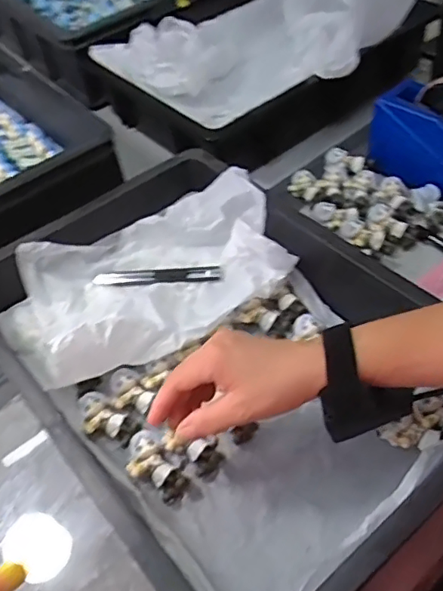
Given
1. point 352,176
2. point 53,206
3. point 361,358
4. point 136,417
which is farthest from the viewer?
point 53,206

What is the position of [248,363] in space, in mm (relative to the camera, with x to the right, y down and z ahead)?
(19, 47, 384)

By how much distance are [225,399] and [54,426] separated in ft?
0.440

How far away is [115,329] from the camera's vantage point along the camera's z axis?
49.3 centimetres

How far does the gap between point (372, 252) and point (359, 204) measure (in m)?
0.062

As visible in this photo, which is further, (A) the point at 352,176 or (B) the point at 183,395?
(A) the point at 352,176

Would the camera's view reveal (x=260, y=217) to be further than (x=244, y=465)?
Yes

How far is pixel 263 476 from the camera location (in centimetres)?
46.1

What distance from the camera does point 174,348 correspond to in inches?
20.15

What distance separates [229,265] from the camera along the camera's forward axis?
569 mm

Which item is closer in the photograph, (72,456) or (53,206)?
(72,456)

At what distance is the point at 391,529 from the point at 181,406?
170 mm

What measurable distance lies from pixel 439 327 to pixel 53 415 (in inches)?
11.31

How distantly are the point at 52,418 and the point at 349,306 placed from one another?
0.279m

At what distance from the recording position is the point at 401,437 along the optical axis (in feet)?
1.446

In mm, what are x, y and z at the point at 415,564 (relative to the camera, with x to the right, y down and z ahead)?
(147, 203, 411)

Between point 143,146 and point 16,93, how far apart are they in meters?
0.180

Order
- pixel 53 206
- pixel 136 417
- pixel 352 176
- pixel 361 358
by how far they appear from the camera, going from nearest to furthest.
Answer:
pixel 361 358 < pixel 136 417 < pixel 352 176 < pixel 53 206

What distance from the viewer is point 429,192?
0.582 meters

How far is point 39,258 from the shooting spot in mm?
564

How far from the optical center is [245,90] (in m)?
0.830

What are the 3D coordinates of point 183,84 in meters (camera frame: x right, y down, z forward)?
(-0.048, -0.272, 0.739)

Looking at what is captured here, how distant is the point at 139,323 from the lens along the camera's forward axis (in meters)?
0.510
